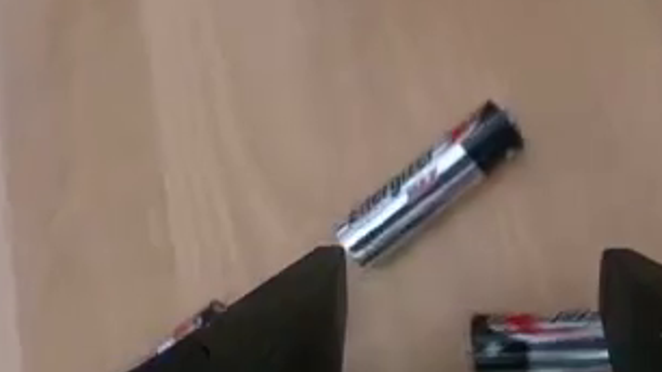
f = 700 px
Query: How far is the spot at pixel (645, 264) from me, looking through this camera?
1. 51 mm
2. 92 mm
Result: 2
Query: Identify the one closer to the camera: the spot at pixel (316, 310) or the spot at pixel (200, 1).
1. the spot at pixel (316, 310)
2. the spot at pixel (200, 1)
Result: 1
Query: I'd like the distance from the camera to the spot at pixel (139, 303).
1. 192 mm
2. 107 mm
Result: 1
